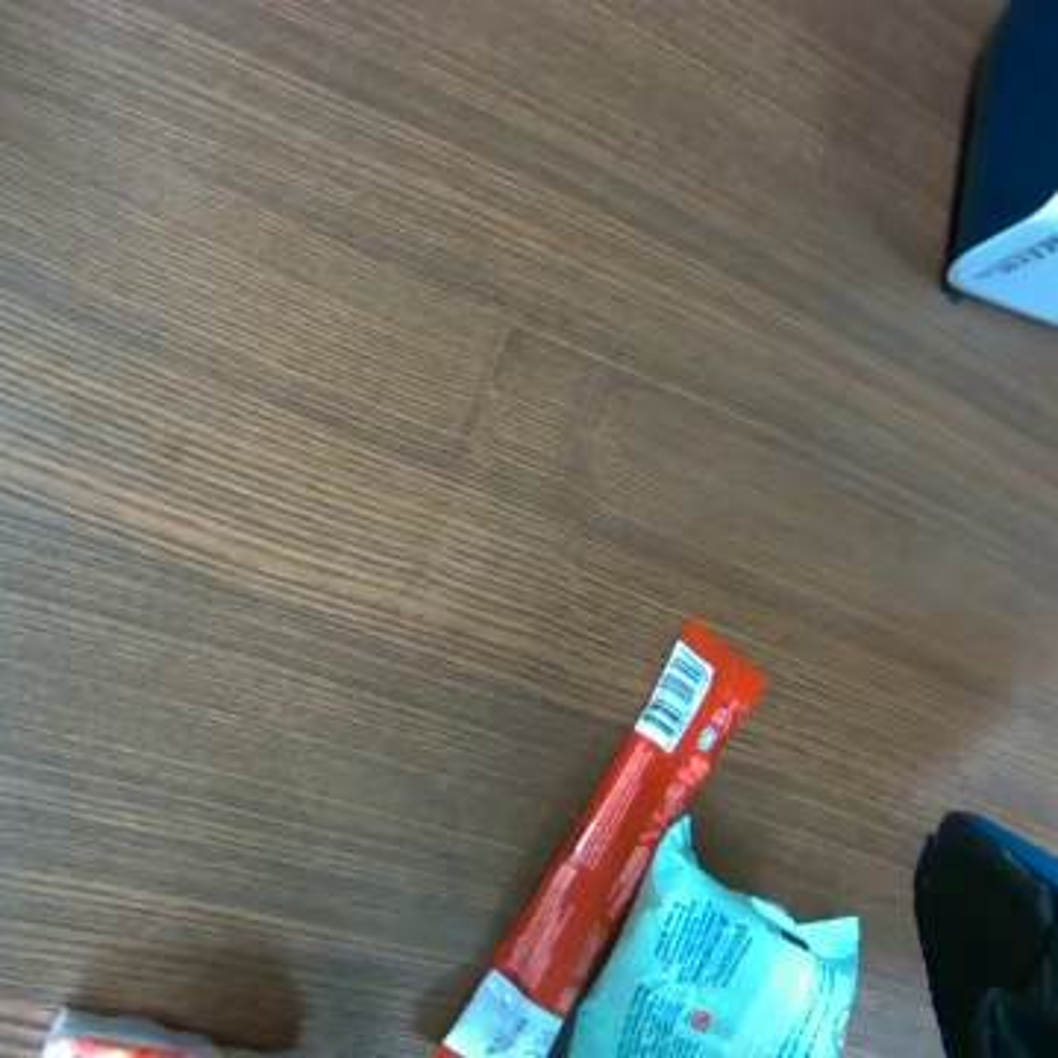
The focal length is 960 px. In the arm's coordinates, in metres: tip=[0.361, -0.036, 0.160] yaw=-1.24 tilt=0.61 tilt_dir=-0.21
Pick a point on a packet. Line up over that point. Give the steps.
Packet: at (730, 983)
Where the gripper would land: (229, 689)
Error right in the image ≈ 0.137 m
Error up in the image ≈ -0.084 m
Image right, in the arm's axes = (cos(yaw), sin(yaw)) = (cos(-1.24), sin(-1.24)) = (0.325, -0.946)
Image up, in the arm's axes = (-sin(yaw), cos(yaw)) = (0.946, 0.325)
Move = error right × image right + error up × image up = 0.137 × (0.325, -0.946) + (-0.084) × (0.946, 0.325) = (-0.035, -0.157) m
New position = tip + move = (0.361, -0.036) + (-0.035, -0.157) = (0.326, -0.193) m
Length of the move = √((-0.035)² + (-0.157)²) = 0.161 m
Already lined up (within 0.02 m)? 0.161 ≥ 0.02, so no
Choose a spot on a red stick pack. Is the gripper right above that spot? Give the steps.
Red stick pack: at (703, 695)
Where the gripper would land: (229, 689)
Error right in the image ≈ 0.151 m
Error up in the image ≈ -0.006 m
Image right, in the arm's axes = (cos(yaw), sin(yaw)) = (cos(-1.24), sin(-1.24)) = (0.325, -0.946)
Image up, in the arm's axes = (-sin(yaw), cos(yaw)) = (0.946, 0.325)
Move = error right × image right + error up × image up = 0.151 × (0.325, -0.946) + (-0.006) × (0.946, 0.325) = (0.043, -0.145) m
New position = tip + move = (0.361, -0.036) + (0.043, -0.145) = (0.404, -0.181) m
Length of the move = √(0.043² + (-0.145)²) = 0.151 m
Lined up (within 0.02 m)? 0.151 ≥ 0.02, so no
